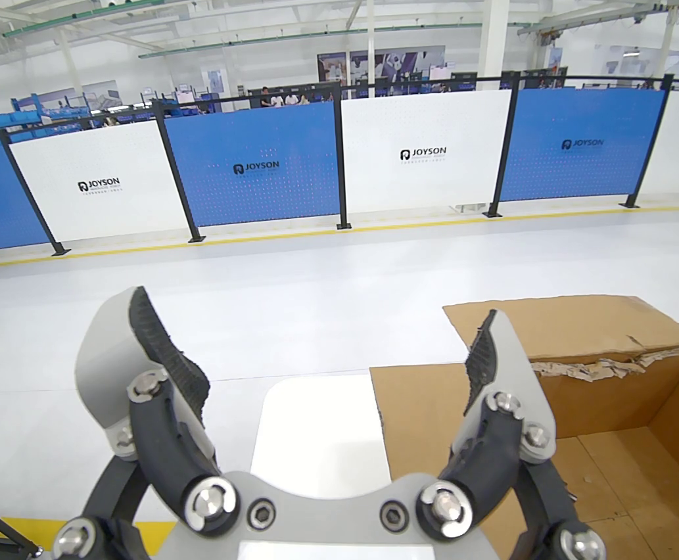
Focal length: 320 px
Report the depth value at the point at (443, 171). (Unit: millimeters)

2881 millimeters

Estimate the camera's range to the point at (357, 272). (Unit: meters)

2.24 meters

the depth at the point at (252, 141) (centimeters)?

264 centimeters

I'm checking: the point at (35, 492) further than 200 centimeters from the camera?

No

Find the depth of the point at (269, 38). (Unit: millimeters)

8345 millimeters

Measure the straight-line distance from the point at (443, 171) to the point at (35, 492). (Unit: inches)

130 inches

